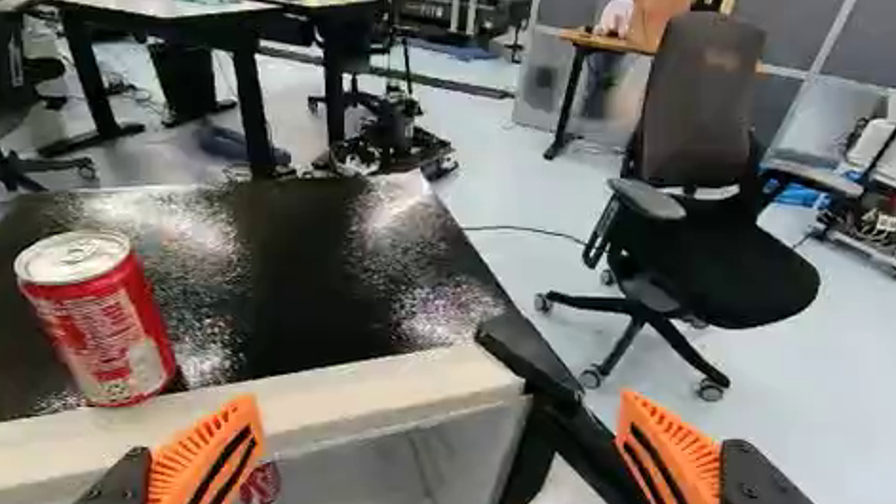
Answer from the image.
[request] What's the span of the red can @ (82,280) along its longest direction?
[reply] roughly 11.1 cm
